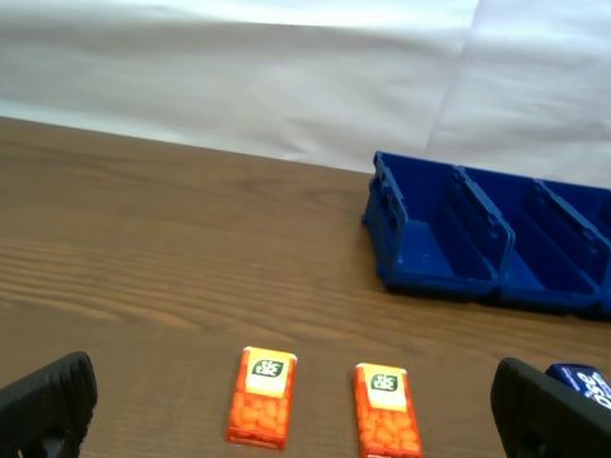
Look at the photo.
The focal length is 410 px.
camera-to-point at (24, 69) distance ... 0.533m
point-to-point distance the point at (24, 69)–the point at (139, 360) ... 0.477m
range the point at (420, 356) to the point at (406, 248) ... 0.148m
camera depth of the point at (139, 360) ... 0.278m
